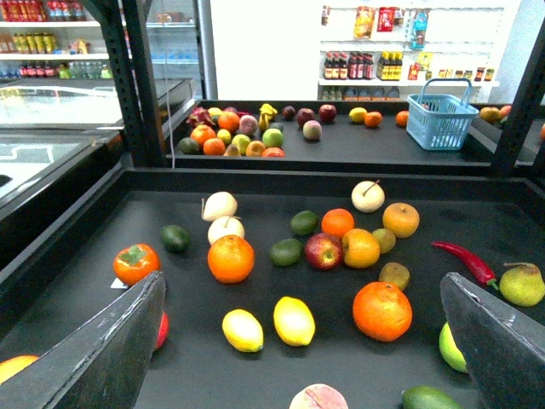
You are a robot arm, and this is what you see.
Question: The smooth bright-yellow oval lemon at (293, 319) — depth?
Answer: 0.580 meters, roughly.

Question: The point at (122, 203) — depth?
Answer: 1.027 meters, roughly.

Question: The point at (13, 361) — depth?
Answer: 0.495 meters, roughly.

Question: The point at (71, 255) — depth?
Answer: 0.802 meters, roughly.

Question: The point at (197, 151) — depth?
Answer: 1.369 meters, roughly.

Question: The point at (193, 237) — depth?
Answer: 0.872 meters, roughly.

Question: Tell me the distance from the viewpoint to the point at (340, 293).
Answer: Roughly 0.697 meters from the viewpoint.

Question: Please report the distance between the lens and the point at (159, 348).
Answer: About 0.593 meters.

